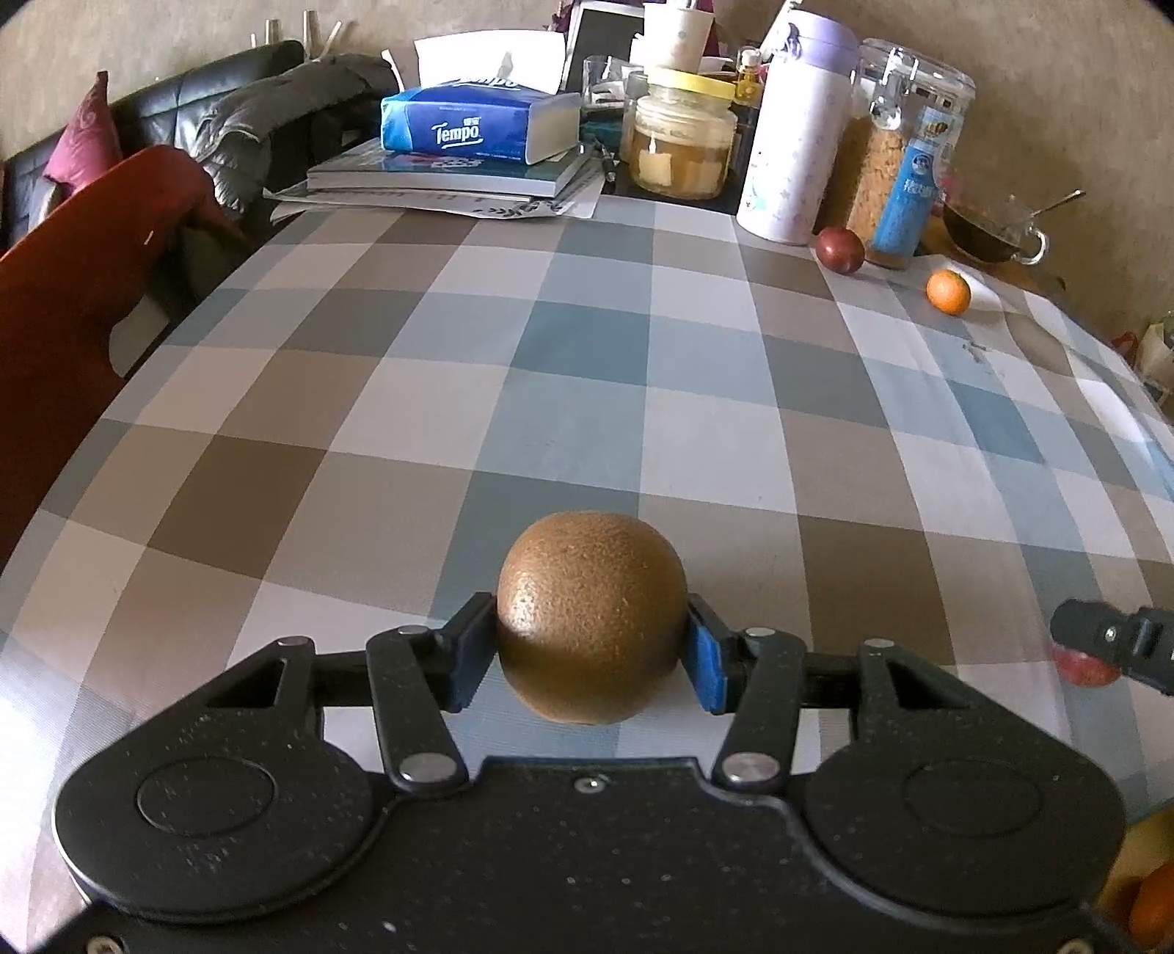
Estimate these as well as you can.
i need the depth for the yellow-lidded jar
Answer in a sentence.
Its depth is about 379mm.
What would you say the width of the brown kiwi is? Tell me briefly.
Something like 44mm.
Which sits closer to the camera, the checked tablecloth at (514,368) or the dark red plum, in this frame? Answer in a sentence.
The checked tablecloth is closer.
